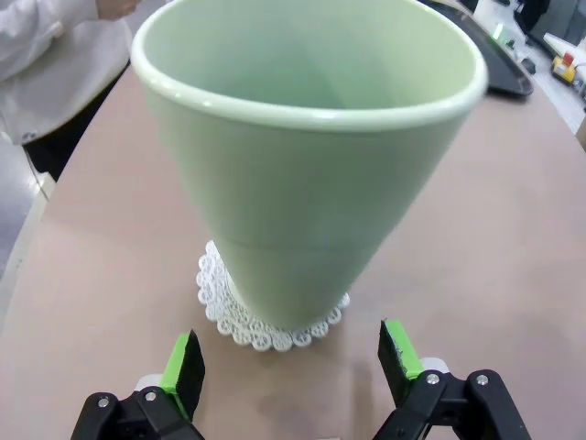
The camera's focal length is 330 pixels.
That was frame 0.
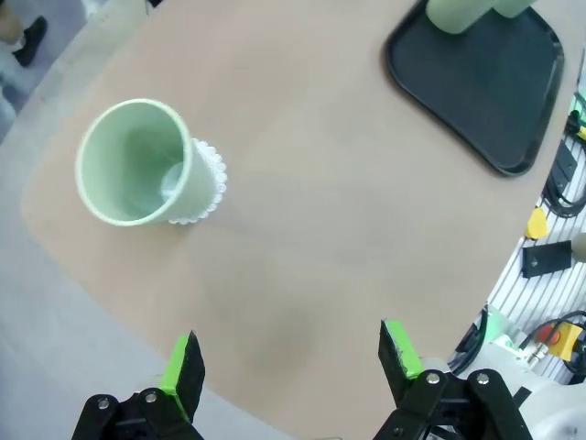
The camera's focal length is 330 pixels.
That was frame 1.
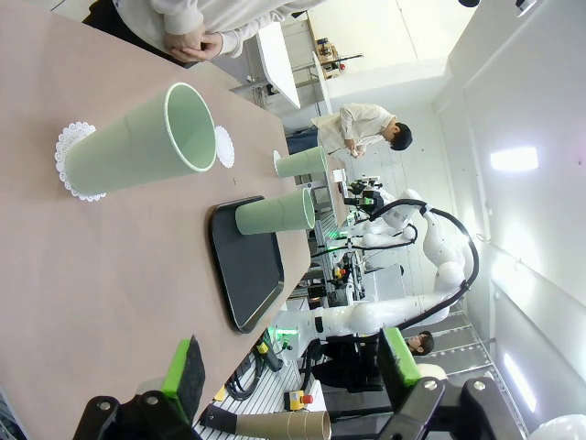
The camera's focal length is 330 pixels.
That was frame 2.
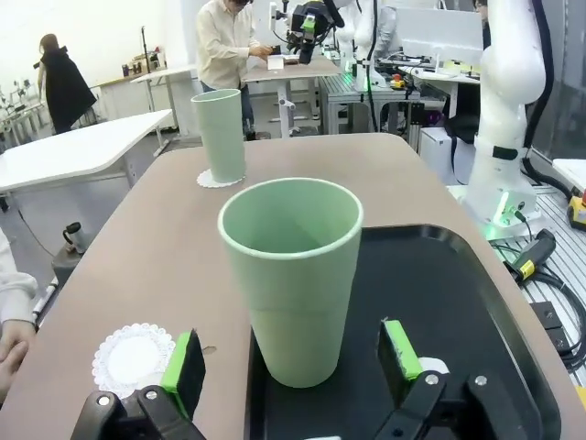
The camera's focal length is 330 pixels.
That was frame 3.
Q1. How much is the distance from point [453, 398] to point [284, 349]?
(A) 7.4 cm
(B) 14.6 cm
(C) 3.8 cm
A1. (B) 14.6 cm

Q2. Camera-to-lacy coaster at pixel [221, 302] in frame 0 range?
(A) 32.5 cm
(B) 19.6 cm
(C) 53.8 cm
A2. (B) 19.6 cm

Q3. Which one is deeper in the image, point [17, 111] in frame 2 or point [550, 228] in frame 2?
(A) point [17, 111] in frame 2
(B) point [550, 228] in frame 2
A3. (B) point [550, 228] in frame 2

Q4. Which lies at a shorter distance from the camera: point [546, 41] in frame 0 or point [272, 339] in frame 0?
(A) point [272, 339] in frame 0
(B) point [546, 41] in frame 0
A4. (A) point [272, 339] in frame 0

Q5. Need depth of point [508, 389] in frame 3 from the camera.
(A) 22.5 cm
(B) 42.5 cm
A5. (A) 22.5 cm

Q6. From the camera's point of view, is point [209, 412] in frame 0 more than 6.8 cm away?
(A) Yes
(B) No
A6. (A) Yes

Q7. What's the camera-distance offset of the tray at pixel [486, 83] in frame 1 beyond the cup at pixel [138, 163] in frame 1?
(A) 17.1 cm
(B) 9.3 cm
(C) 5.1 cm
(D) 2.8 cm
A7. (B) 9.3 cm

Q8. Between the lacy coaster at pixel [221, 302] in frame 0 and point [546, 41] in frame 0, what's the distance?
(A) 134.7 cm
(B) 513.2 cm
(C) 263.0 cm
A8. (A) 134.7 cm

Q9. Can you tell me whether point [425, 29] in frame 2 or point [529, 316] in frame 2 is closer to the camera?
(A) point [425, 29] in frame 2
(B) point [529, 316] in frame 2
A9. (B) point [529, 316] in frame 2

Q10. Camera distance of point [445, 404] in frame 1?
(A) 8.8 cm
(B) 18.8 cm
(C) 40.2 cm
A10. (A) 8.8 cm

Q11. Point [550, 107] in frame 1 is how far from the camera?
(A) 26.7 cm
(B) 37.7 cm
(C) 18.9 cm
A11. (B) 37.7 cm

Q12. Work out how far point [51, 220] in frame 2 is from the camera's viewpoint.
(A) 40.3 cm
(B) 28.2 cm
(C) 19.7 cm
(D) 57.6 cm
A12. (B) 28.2 cm

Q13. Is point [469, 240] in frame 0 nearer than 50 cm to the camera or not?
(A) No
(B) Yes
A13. (B) Yes

